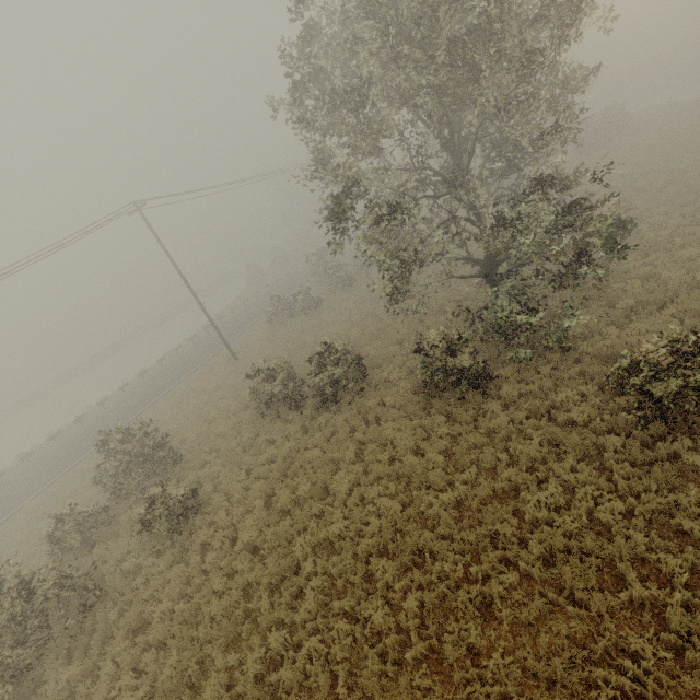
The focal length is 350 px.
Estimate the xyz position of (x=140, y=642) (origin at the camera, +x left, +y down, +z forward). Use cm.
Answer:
(595, 831, 994)

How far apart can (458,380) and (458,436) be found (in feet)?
8.33

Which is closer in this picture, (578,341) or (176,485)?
(578,341)

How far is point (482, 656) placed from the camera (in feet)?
22.3

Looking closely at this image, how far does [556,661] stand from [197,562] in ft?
33.8

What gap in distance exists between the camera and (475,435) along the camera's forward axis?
1120 cm

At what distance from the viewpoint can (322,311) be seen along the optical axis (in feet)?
93.6

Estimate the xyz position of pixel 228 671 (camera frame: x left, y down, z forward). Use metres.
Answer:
(2.97, 7.82, 8.53)

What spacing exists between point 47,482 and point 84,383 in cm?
3270

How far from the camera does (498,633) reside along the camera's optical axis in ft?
22.9

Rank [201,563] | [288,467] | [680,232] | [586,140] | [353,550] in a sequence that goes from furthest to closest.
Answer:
[586,140] → [680,232] → [288,467] → [201,563] → [353,550]

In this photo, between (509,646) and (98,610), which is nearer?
(509,646)

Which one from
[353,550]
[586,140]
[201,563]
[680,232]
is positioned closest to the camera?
[353,550]

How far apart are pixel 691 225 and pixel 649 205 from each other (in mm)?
3522

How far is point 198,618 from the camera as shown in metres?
9.99

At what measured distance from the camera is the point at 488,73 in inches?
352

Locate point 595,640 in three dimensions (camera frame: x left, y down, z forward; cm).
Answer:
(-438, 519, 625)

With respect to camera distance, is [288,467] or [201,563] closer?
[201,563]

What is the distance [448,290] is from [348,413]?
10942 millimetres

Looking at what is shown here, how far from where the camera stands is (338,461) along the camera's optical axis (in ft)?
42.9
